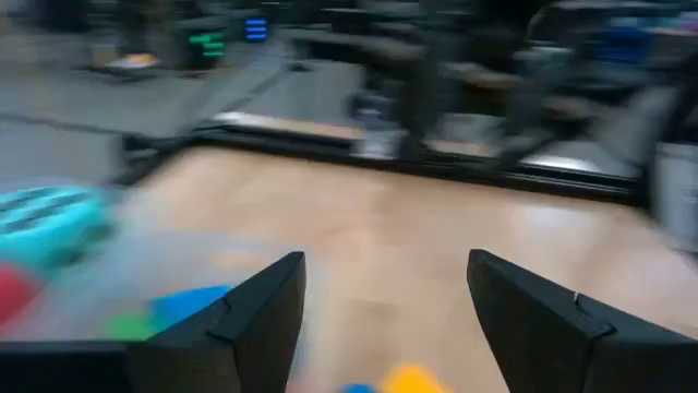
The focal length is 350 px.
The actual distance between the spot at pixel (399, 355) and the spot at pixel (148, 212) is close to 0.330 meters.
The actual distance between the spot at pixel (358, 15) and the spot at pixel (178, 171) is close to 0.625 meters.
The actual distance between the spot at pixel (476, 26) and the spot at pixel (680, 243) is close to 0.453 meters.
